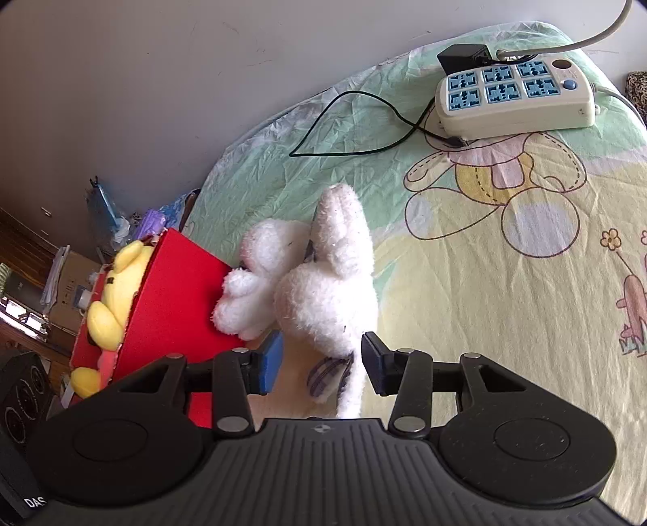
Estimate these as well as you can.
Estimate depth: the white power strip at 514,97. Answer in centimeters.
about 20.8 centimeters
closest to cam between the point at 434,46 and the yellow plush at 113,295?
the yellow plush at 113,295
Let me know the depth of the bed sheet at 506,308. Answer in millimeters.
about 178 millimeters
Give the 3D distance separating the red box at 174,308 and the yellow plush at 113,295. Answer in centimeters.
about 6.0 centimeters
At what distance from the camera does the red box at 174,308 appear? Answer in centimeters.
about 25.4 centimeters
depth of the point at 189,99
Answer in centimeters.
about 57.8 centimeters
